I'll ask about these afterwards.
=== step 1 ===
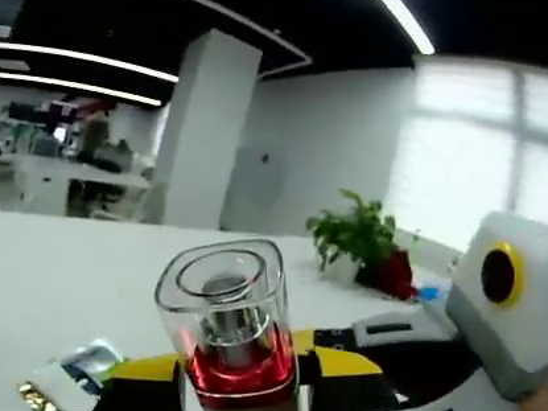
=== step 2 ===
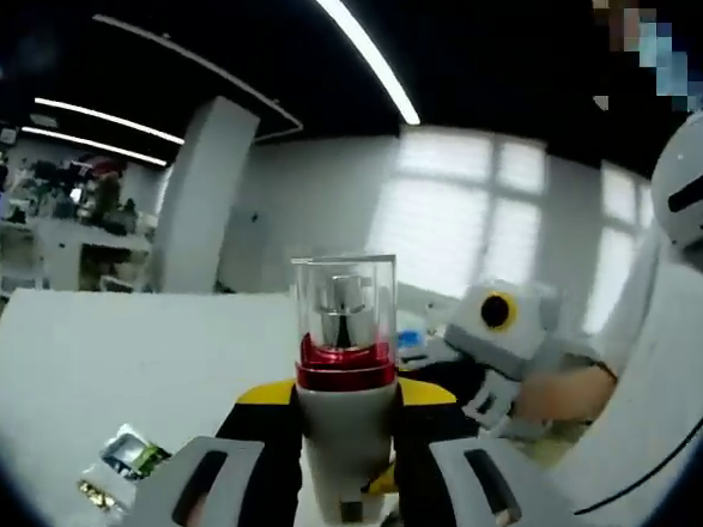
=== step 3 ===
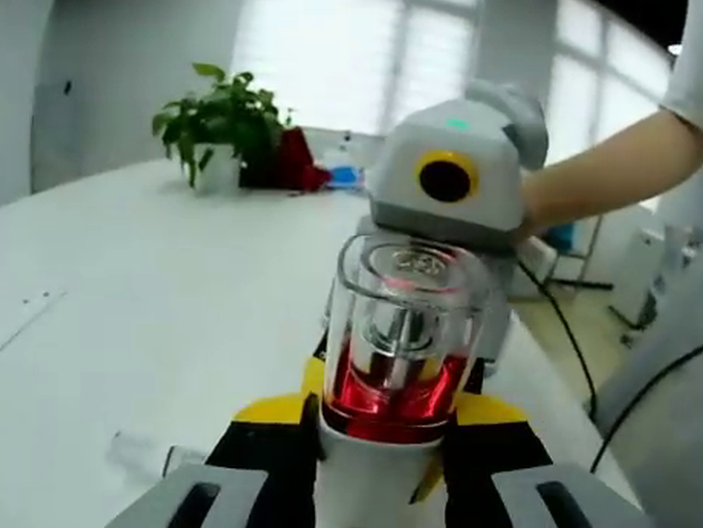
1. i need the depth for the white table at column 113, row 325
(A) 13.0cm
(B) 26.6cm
B
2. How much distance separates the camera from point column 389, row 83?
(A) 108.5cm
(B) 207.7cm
B
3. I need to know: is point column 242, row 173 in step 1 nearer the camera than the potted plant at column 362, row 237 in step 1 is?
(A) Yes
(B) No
B
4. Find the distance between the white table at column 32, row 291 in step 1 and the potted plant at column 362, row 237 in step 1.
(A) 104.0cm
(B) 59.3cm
A
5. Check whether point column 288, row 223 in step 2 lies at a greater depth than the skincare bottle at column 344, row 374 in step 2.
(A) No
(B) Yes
B
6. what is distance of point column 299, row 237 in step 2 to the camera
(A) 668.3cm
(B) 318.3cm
B
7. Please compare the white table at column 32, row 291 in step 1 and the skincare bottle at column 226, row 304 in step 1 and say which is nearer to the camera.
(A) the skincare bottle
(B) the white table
A
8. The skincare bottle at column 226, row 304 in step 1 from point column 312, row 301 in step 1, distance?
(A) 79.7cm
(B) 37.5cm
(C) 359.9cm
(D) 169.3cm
A
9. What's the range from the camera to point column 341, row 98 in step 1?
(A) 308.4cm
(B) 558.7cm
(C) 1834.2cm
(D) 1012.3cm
A
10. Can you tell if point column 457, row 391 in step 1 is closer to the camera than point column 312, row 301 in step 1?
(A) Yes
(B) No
A
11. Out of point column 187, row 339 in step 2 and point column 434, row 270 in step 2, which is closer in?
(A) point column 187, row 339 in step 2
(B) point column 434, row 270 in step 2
A
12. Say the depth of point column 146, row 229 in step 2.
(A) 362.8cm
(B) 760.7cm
A
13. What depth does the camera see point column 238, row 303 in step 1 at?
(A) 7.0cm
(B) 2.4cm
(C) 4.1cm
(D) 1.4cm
A
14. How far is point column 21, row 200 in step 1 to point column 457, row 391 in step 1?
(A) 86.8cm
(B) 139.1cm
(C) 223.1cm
C
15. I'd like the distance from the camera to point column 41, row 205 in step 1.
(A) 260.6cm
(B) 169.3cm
B
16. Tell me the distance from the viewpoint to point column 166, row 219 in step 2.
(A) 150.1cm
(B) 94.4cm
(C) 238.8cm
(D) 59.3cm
C
